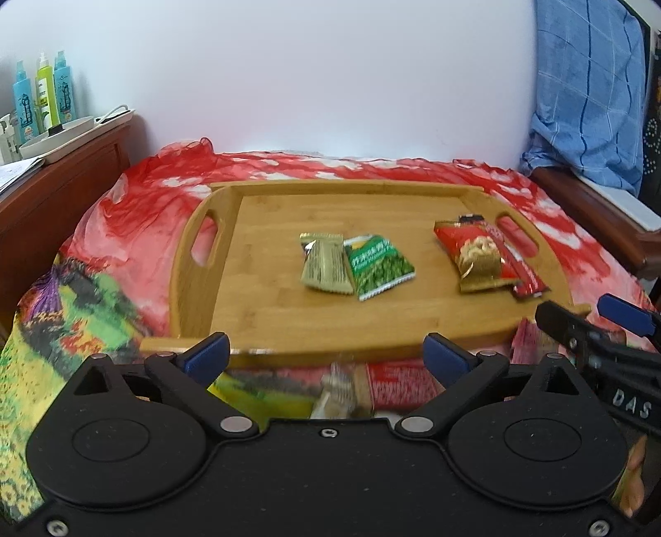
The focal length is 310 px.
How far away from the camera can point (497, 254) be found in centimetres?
23.9

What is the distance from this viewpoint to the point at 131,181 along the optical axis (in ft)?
1.56

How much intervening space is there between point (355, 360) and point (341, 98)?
56.0 cm

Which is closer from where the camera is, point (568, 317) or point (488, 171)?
point (568, 317)

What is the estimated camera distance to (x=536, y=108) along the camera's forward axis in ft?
1.79

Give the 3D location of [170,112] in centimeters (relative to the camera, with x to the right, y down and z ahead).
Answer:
(-35.0, -32.7, 56.1)

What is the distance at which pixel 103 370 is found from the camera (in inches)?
2.83

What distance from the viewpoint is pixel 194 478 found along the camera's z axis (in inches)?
1.65

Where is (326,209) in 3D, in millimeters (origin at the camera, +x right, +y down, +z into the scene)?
(-2, -59, 352)

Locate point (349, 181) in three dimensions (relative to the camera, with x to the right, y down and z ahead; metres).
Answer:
(0.026, -0.101, 0.382)

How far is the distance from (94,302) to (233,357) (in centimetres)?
17.3

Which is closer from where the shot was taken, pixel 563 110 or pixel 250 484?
pixel 250 484

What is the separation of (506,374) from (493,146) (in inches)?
28.89

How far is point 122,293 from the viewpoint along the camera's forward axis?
0.743 feet

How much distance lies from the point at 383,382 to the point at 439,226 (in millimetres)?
175

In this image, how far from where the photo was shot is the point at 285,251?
0.29 meters

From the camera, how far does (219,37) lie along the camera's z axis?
0.48 meters

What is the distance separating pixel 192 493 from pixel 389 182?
1.277ft

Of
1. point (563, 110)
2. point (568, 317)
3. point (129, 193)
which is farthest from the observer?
point (563, 110)

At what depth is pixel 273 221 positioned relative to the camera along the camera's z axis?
0.33 metres

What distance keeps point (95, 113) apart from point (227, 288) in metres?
0.67

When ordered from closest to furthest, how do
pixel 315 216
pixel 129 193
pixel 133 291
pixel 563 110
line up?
pixel 133 291, pixel 315 216, pixel 129 193, pixel 563 110

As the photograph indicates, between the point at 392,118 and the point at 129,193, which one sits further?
the point at 392,118
